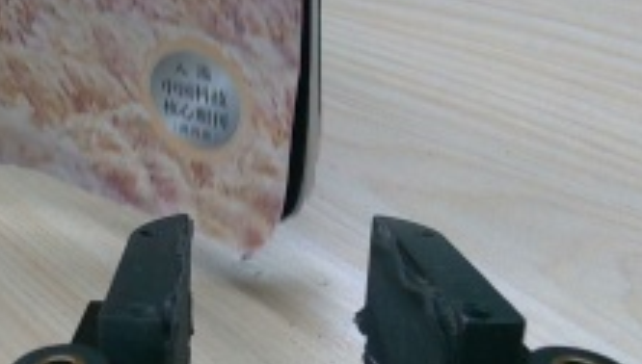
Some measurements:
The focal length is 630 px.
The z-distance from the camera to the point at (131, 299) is 7 centimeters.
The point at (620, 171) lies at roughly 22 centimeters from the camera.
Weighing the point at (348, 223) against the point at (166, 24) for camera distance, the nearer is the point at (166, 24).
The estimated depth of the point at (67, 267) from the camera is 19 centimeters.
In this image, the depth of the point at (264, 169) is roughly 15 centimeters.
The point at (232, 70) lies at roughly 14 centimeters from the camera.
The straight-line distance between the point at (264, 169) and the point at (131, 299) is 8 centimeters.
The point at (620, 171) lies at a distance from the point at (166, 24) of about 16 centimeters.
